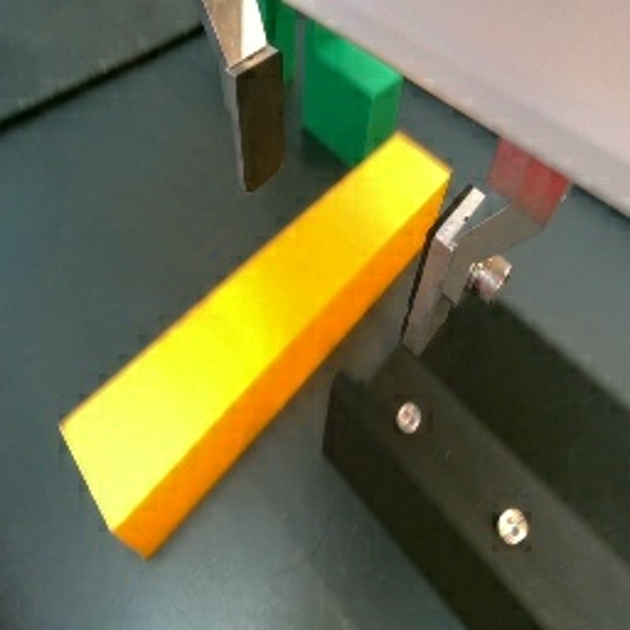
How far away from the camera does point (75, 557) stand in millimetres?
149

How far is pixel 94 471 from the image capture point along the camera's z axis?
0.421 feet

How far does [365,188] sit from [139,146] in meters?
0.17

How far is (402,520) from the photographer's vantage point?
141mm

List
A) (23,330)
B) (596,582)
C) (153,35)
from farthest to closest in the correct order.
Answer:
(153,35) > (23,330) > (596,582)

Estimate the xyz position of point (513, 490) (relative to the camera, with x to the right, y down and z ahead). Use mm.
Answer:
(87, 55, 162)

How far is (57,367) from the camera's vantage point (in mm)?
186

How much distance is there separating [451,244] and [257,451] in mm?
109

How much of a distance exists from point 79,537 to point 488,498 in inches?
6.58

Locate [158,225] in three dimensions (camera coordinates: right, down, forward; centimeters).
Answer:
(-9.0, -4.2, 23.3)

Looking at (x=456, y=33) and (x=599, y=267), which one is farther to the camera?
(x=599, y=267)

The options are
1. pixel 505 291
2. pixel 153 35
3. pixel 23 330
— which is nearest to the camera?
pixel 23 330

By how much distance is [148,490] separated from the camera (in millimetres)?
127

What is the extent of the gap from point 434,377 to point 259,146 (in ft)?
0.38

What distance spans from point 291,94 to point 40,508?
0.26 meters

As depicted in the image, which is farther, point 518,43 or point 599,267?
point 599,267

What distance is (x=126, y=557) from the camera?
0.15 m

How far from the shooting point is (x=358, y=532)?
15.9 cm

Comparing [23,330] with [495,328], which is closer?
[495,328]

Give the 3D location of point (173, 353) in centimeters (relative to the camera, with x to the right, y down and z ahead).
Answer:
(-5.2, 1.0, 15.0)

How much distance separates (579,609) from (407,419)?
0.08 metres

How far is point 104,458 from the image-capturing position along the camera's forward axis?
0.13 m

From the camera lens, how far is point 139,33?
1.007 ft
